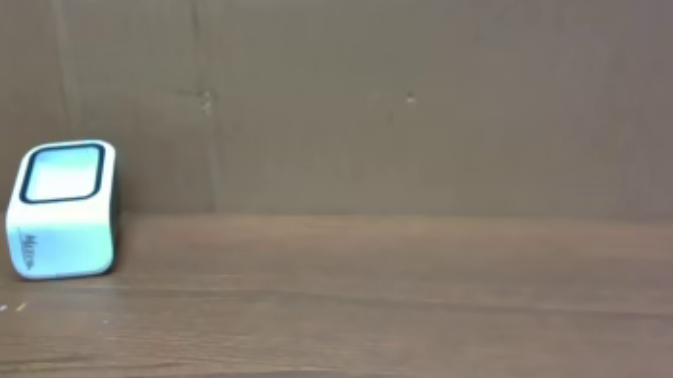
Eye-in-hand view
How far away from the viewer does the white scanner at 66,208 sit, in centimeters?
That's 50.4 centimeters.
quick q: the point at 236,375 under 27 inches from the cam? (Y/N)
Y
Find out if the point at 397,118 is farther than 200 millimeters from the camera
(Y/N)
Y
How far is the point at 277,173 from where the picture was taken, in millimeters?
It's roughly 632 millimeters from the lens.
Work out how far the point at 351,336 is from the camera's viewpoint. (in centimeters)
The camera is 44.1 centimeters from the point at 351,336.
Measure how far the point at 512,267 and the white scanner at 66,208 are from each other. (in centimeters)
Roughly 37.8 centimeters.
